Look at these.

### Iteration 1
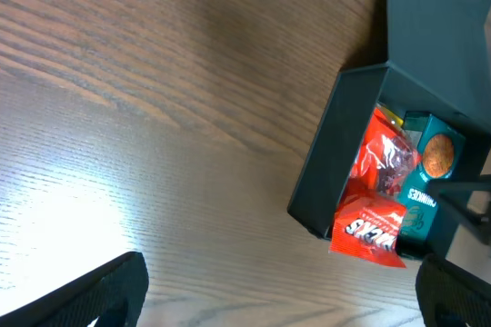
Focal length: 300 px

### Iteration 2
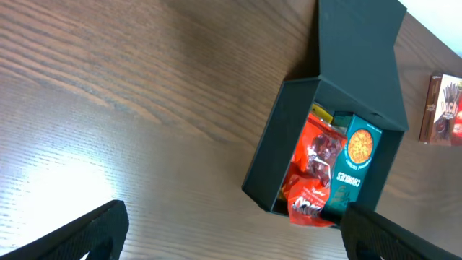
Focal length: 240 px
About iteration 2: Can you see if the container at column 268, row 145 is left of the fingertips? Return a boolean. False
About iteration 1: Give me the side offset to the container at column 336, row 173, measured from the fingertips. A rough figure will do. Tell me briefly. For the container at column 336, row 173: 6 centimetres right.
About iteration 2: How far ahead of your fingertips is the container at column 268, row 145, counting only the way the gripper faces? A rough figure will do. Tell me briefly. Estimated 23 centimetres.
